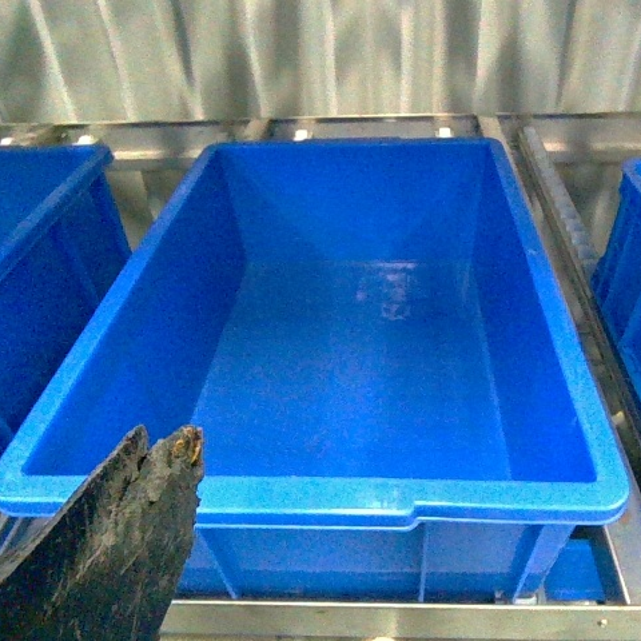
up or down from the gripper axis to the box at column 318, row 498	down
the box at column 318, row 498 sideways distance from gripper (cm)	4.3 to the left
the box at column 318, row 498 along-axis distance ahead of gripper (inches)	4.7
